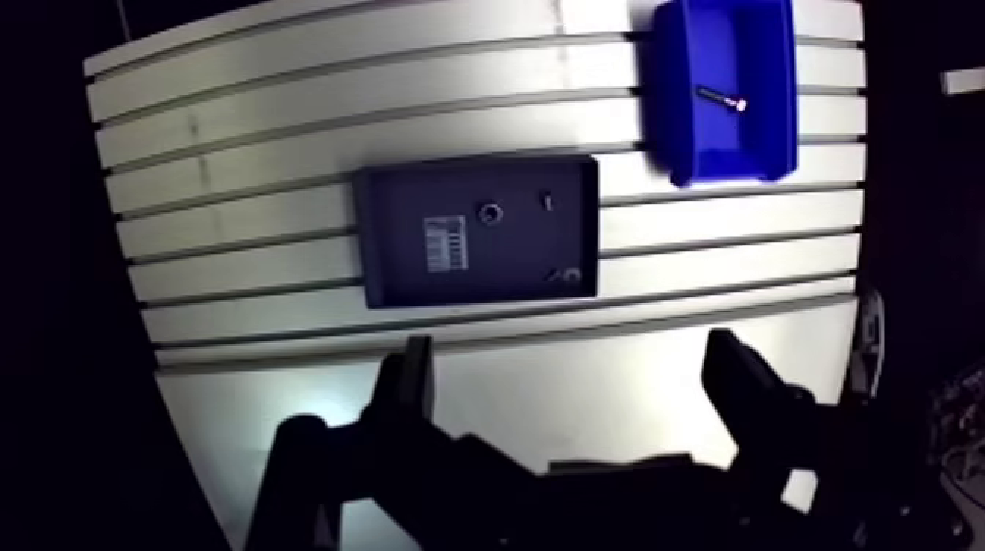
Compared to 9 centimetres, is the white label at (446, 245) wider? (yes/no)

No.

